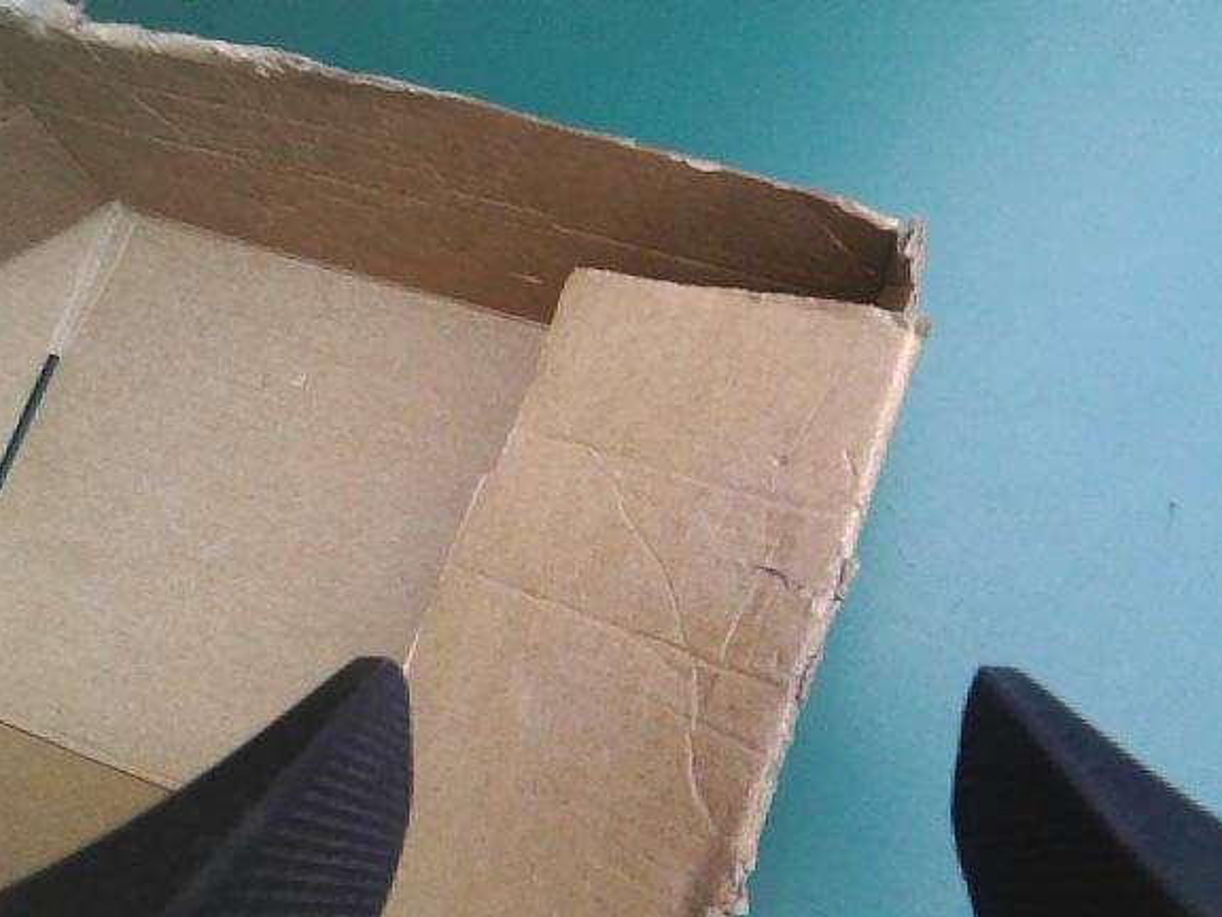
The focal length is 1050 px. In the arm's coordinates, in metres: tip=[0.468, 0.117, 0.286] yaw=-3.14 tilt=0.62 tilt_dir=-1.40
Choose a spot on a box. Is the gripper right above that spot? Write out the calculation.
Box: at (459, 387)
Going straight down, the gripper lands at: (725, 734)
Gap right in the image: about -0.094 m
Gap up in the image: about 0.107 m
Image right, in the arm's axes = (cos(yaw), sin(yaw)) = (cos(-3.14), sin(-3.14)) = (-1.000, -0.002)
Image up, in the arm's axes = (-sin(yaw), cos(yaw)) = (0.002, -1.000)
Move = gap right * image right + gap up * image up = -0.094 * (-1.000, -0.002) + 0.107 * (0.002, -1.000) = (0.094, -0.107) m
Target = tip + move = (0.468, 0.117) + (0.094, -0.107) = (0.562, 0.010) m
Distance to move = sqrt(0.094^2 + (-0.107)^2) = 0.142 m
Lined up (within 0.02 m)? 0.142 >= 0.02, so no
